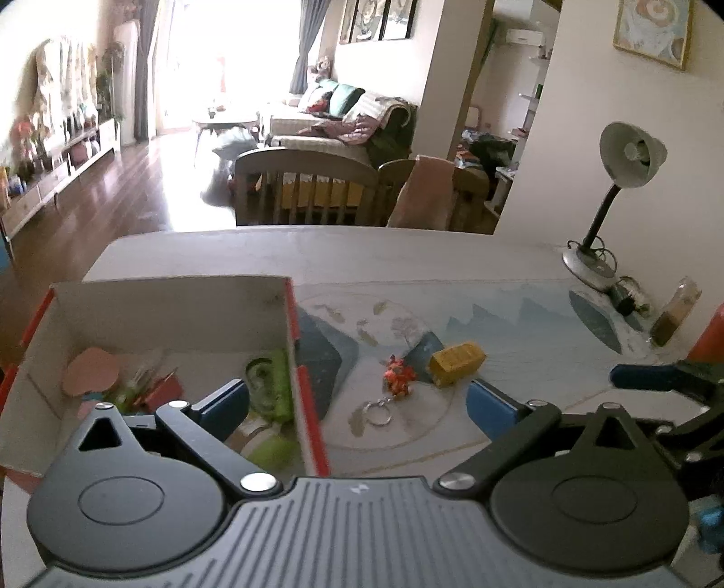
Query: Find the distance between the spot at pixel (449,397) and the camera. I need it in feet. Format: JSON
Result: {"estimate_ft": 1.3}
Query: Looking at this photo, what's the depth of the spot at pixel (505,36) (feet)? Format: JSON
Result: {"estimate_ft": 11.7}
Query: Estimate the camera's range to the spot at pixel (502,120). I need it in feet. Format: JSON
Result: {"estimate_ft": 13.5}
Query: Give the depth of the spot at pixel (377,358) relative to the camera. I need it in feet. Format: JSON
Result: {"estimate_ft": 1.4}
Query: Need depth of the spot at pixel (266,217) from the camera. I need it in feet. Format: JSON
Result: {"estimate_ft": 6.6}
